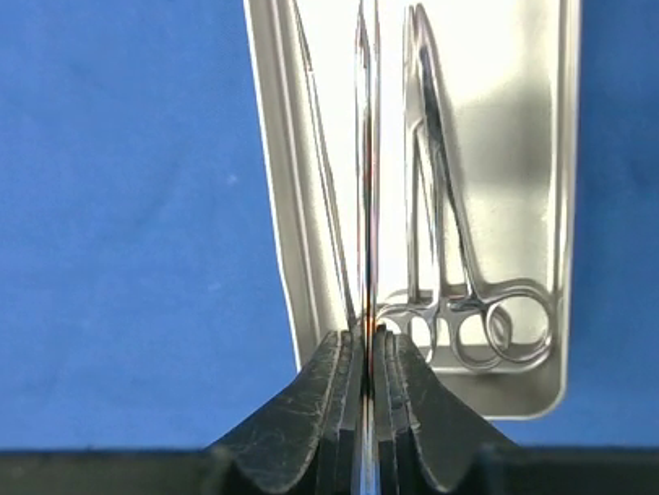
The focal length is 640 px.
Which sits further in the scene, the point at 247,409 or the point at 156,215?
the point at 247,409

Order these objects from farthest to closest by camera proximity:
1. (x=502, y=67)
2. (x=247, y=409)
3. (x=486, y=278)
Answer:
(x=247, y=409), (x=486, y=278), (x=502, y=67)

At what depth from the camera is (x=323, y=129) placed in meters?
0.21

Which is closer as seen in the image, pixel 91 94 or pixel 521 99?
pixel 521 99

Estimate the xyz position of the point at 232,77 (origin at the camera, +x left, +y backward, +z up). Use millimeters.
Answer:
(31, -211, 56)

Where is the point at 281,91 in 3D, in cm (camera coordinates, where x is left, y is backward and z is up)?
(1.5, -21.0, 5.1)

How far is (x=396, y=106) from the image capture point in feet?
0.67

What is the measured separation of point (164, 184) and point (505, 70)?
0.12 metres

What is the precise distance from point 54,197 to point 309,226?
0.09 meters

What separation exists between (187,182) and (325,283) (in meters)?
0.06

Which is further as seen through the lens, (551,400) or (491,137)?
(551,400)

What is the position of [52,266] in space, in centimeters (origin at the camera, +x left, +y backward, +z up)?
(10.5, -24.9, -0.7)

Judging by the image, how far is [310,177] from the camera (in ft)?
0.72

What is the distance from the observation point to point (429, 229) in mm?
217

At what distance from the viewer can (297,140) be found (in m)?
0.21

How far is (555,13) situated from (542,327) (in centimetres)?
10.5

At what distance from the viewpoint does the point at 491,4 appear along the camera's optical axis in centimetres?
18.9

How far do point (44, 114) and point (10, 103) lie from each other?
0.01m

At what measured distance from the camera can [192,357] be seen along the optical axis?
0.828 ft

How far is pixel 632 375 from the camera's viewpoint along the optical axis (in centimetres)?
22.3

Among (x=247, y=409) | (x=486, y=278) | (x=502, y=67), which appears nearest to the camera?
(x=502, y=67)

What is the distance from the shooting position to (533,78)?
0.637 ft
